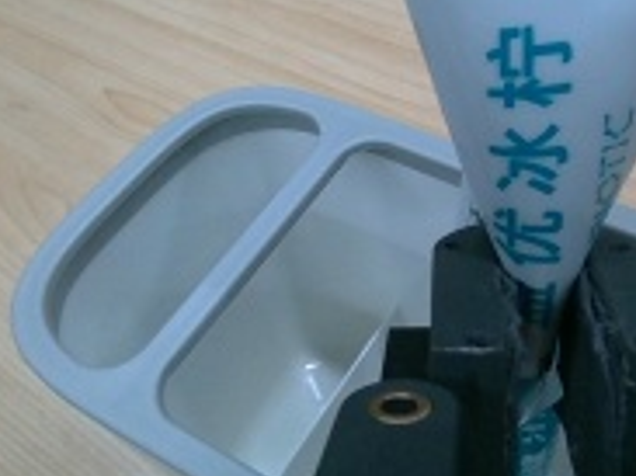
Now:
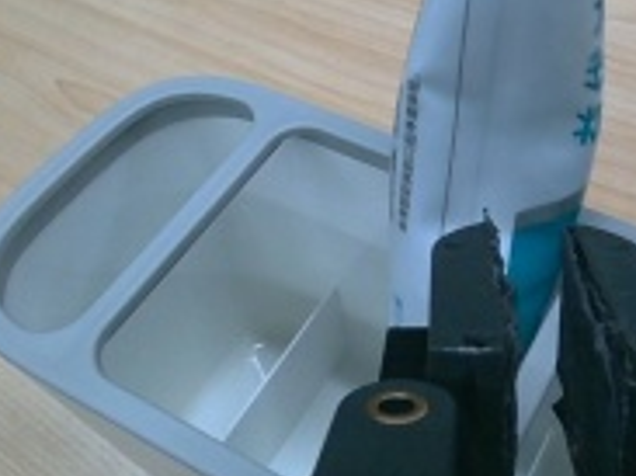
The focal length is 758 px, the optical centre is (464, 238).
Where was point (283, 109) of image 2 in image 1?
[350, 121]
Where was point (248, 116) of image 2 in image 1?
[314, 129]
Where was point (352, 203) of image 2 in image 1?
[422, 220]
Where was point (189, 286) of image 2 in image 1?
[253, 314]
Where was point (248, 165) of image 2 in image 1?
[315, 182]
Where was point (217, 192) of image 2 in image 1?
[283, 213]
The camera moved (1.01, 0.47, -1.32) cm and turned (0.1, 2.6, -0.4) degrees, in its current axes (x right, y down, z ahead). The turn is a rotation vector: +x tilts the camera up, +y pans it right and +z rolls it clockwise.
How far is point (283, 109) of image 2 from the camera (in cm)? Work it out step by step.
Match in image 1: (350, 121)
Lens distortion: small
Corrected for the turn = (350, 121) rotated by (-0.1, -2.6, 0.4) degrees = (315, 121)
Parallax in x = 315 - 283 = 32 px
Pixels from centre = 315 - 464 = -149 px
Depth = (focal length · move right - pixels from centre · move ahead) / parallax = (758 · 1.01 - (-149) · (-1.32)) / 32 = (765.58 - 196.68) / 32 = 568.9 / 32 = 17.8 cm
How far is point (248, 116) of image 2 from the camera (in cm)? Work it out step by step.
Match in image 1: (314, 129)
Lens distortion: small
Corrected for the turn = (314, 129) rotated by (-0.1, -2.6, 0.4) degrees = (279, 128)
Parallax in x = 279 - 248 = 31 px
Pixels from centre = 279 - 464 = -185 px
Depth = (focal length · move right - pixels from centre · move ahead) / parallax = (758 · 1.01 - (-185) · (-1.32)) / 31 = (765.58 - 244.2) / 31 = 521.38 / 31 = 16.8 cm
